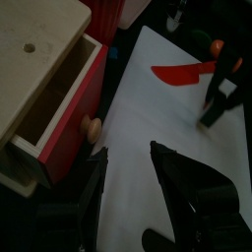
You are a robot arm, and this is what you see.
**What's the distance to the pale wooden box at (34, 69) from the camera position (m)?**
0.112m.

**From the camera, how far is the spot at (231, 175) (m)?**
0.260m.

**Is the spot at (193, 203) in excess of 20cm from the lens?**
No.

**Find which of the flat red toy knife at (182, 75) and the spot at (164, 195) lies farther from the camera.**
The flat red toy knife at (182, 75).

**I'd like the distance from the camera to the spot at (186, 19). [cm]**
42.4cm.

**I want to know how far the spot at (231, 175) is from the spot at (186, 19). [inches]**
13.2in.

